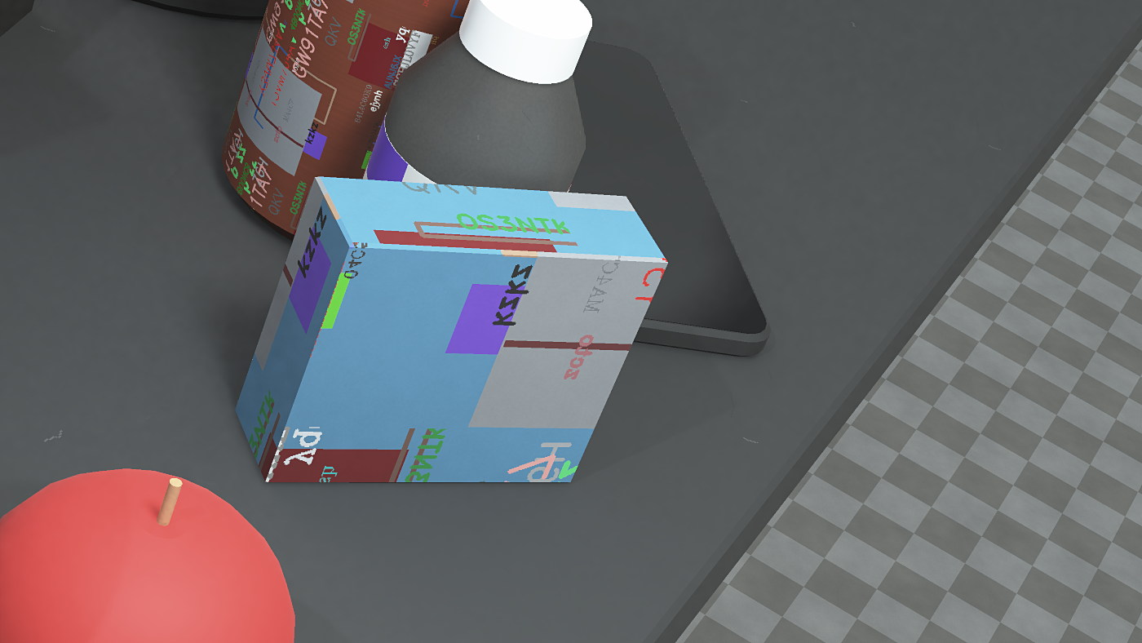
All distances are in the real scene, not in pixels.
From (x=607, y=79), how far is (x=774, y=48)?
0.328 feet

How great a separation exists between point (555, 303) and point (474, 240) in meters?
0.029

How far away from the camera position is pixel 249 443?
622mm

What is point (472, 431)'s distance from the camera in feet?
2.061

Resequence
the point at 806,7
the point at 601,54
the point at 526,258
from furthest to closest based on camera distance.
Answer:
the point at 806,7 > the point at 601,54 > the point at 526,258

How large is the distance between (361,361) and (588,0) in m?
0.307

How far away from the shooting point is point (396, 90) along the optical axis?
2.084 feet

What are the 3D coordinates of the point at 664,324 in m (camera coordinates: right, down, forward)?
(0.026, 0.001, 0.715)

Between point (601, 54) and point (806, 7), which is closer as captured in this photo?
point (601, 54)

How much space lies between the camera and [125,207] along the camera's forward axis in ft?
2.249

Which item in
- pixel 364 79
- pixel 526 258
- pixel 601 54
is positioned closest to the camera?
pixel 526 258

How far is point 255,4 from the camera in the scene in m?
0.779

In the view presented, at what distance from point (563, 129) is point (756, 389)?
0.124 meters

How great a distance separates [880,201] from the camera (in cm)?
83.2

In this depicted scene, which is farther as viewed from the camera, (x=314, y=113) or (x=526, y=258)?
(x=314, y=113)

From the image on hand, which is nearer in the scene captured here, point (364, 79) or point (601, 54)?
point (364, 79)

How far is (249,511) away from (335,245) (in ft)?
0.228

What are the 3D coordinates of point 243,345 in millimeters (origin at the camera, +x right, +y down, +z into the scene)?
(-84, 6, 654)

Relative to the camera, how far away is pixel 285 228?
691 mm

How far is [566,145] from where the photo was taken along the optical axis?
631 millimetres

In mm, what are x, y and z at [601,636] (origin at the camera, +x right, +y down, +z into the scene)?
(7, 75, 611)

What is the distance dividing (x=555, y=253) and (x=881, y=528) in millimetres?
1643

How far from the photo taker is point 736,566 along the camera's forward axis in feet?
6.875
